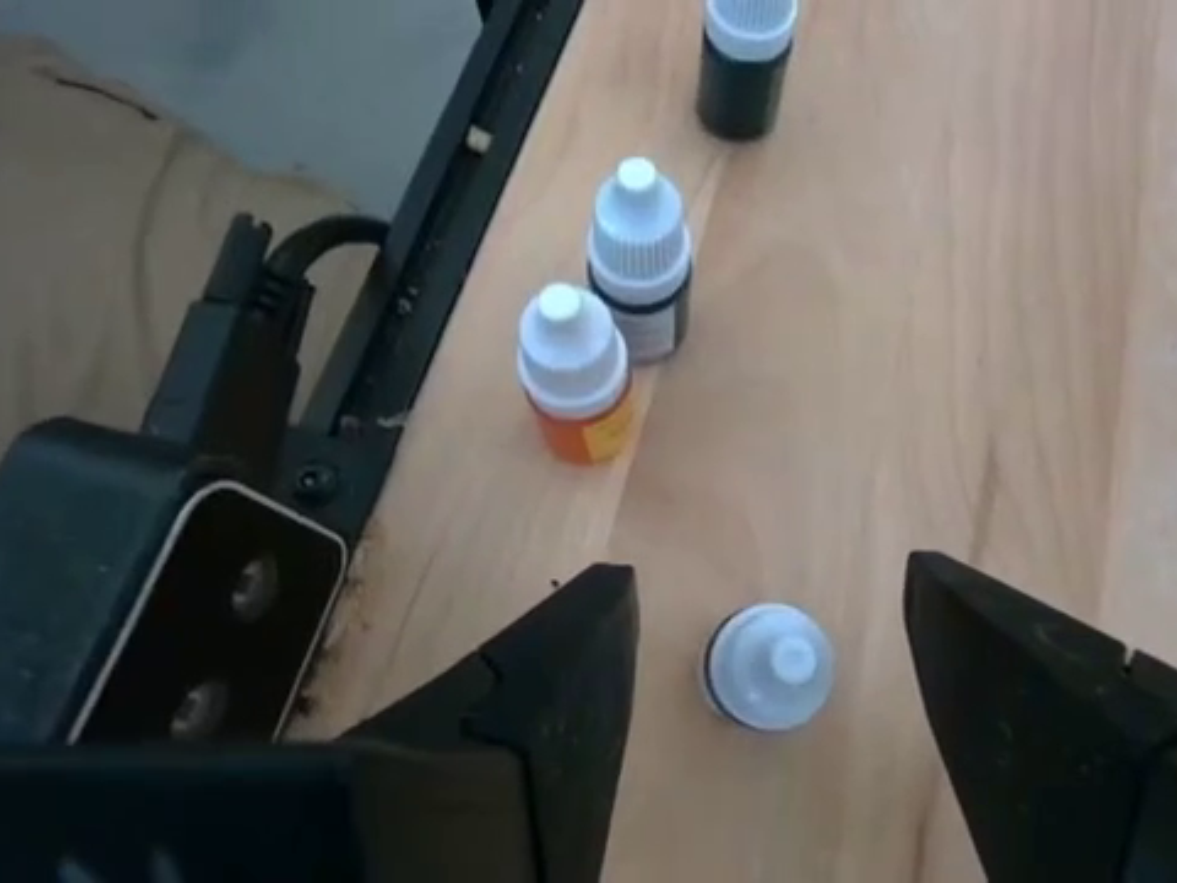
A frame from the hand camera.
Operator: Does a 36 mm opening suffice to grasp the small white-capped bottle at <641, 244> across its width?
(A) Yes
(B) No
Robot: A
